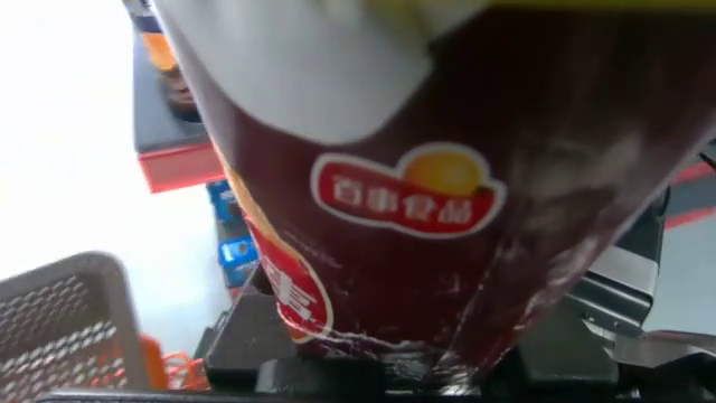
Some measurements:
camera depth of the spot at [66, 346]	361 mm
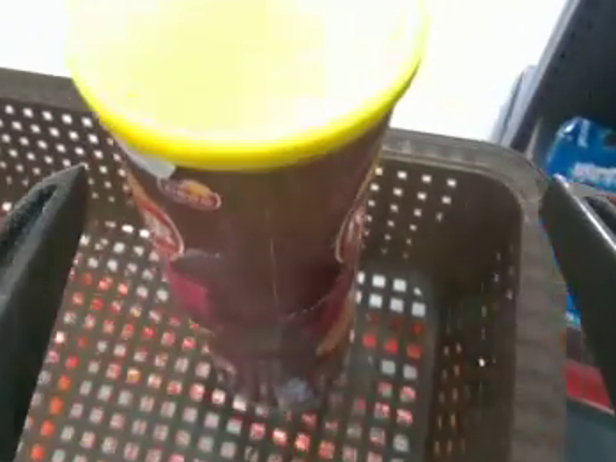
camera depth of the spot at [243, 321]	170 mm
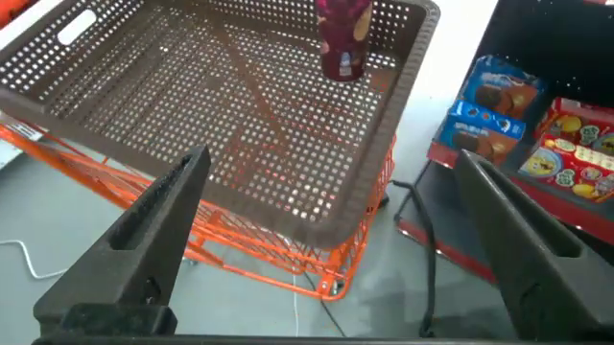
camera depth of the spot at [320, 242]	268 mm
